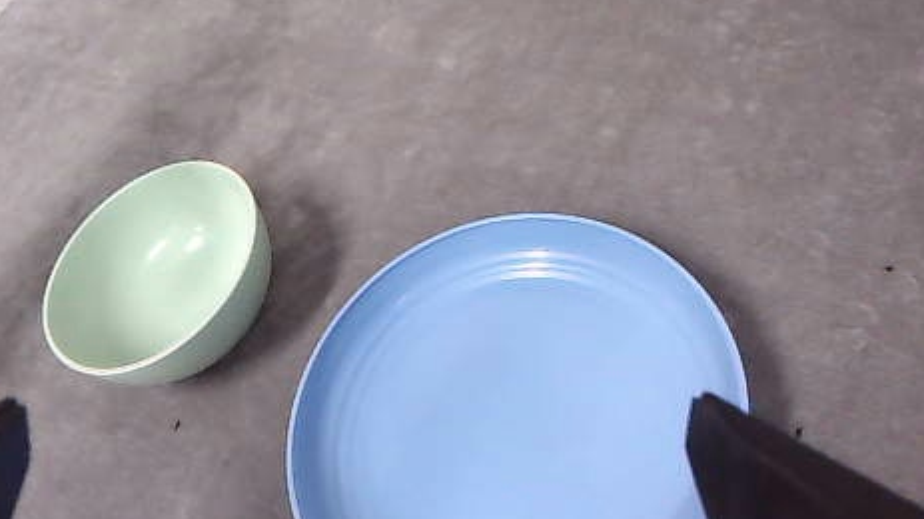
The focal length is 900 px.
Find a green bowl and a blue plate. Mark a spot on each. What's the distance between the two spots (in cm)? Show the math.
Green bowl: pixel (162, 276), depth ~ 55.5 cm
Blue plate: pixel (493, 500), depth ~ 38.3 cm
Offset across the image ~ 19.6 cm
Depth offset = 55.5 - 38.3 = 17.2 cm
Distance = sqrt(offset across the image**2 + depth offset**2) = sqrt(19.6**2 + 17.2**2) = 26.1 cm
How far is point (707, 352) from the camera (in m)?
0.369
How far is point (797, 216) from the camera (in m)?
0.402
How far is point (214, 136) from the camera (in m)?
0.622
